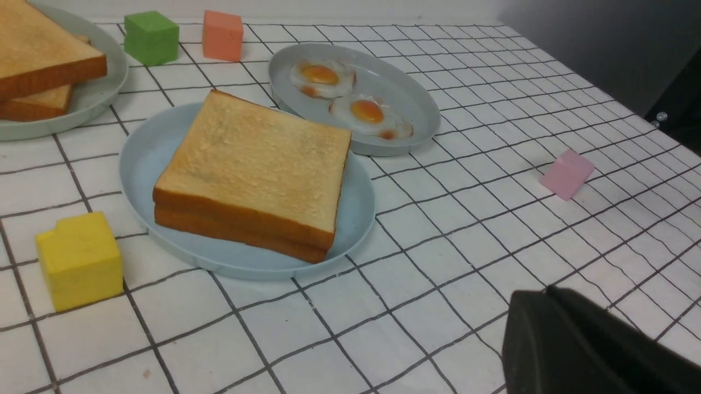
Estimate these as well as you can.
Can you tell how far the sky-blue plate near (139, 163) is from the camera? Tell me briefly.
I'd estimate 37.1 cm.
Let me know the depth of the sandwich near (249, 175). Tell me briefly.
34.9 cm, roughly.
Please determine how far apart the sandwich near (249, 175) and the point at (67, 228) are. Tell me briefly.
The distance is about 11.7 cm.
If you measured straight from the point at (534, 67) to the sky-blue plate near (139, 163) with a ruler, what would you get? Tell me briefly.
That's roughly 76.7 cm.
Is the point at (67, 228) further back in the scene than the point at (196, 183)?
no
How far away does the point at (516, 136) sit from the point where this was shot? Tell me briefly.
Roughly 65.9 cm from the viewpoint.
